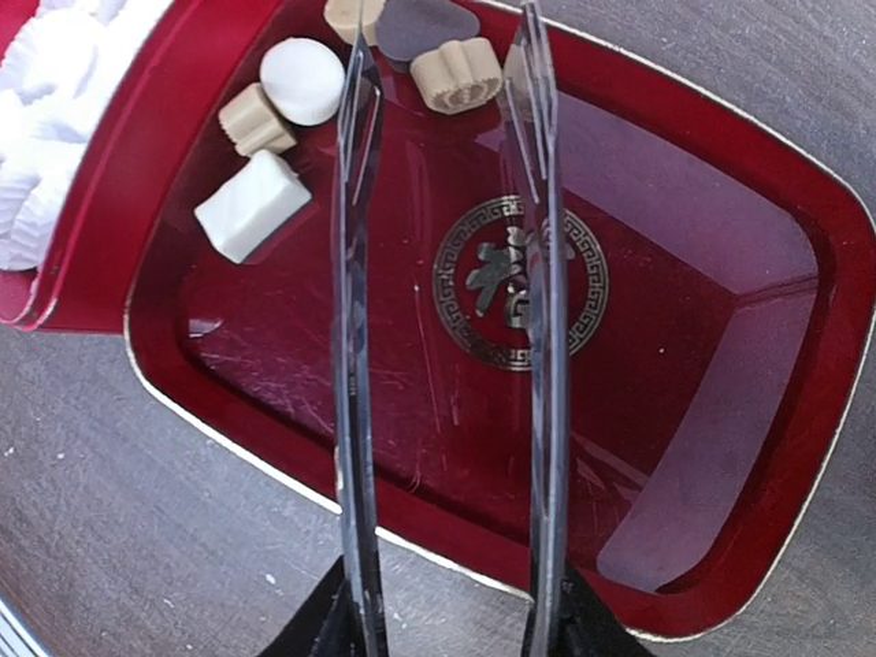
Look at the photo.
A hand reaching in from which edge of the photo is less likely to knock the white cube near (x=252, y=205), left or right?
right
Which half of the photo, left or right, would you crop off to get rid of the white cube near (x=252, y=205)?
left
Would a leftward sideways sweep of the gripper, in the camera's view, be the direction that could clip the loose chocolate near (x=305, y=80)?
yes
